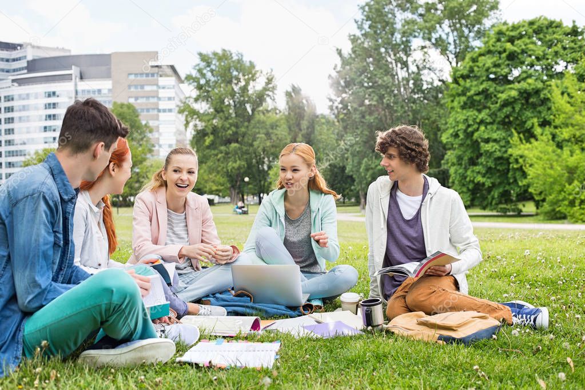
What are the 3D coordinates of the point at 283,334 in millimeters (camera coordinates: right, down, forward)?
(-57, 869, 2834)

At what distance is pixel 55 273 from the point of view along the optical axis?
223cm

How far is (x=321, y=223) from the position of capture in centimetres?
402

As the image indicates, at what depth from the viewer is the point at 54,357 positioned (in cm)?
219

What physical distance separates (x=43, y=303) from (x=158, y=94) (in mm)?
79241

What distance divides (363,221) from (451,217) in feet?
55.4

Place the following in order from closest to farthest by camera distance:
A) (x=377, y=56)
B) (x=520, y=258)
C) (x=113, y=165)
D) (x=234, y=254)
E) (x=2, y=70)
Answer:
(x=113, y=165) < (x=234, y=254) < (x=520, y=258) < (x=377, y=56) < (x=2, y=70)

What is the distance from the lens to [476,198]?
23094 mm

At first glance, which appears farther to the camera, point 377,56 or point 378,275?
point 377,56

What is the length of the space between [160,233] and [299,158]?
1344 millimetres

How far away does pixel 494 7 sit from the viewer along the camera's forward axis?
27344 mm

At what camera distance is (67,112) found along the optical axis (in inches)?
86.3

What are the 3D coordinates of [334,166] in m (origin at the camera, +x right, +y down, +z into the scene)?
(3.22, -2.15, 34.72)

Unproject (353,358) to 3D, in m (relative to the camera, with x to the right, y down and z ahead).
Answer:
(0.33, 0.87, 2.43)

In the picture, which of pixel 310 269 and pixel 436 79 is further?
pixel 436 79

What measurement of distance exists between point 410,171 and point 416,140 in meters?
0.25

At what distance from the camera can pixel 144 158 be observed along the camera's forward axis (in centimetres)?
3597

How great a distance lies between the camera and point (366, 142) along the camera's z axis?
28.5 metres

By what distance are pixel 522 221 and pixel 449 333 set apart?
1761cm

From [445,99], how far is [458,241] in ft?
81.2

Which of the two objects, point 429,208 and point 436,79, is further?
point 436,79

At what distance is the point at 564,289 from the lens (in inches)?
166

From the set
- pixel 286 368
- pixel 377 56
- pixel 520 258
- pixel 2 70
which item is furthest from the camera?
pixel 2 70
